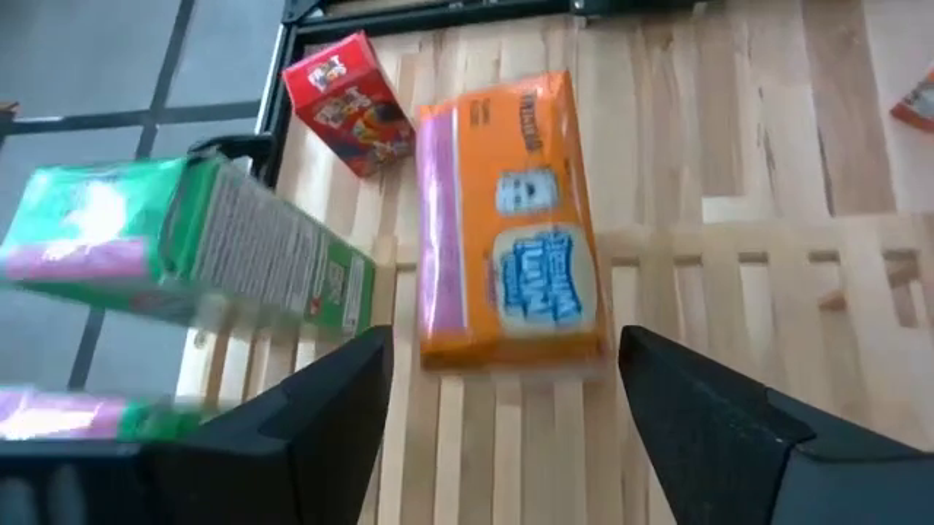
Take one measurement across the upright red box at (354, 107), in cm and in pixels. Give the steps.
Real size ≈ 7.1 cm
Opposite edges: (311, 129), (390, 90)
Size in pixels = √((390 - 311)² + (129 - 90)²) = 88 px
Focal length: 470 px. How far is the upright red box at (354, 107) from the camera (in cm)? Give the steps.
Distance = focal length × real size / size in pixels = 470 × 7.1 / 88 = 37.9 cm
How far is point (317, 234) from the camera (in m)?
0.192
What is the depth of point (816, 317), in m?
0.192
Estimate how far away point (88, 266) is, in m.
0.128
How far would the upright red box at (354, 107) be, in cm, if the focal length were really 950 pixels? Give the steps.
Distance = focal length × real size / size in pixels = 950 × 7.1 / 88 = 76.6 cm
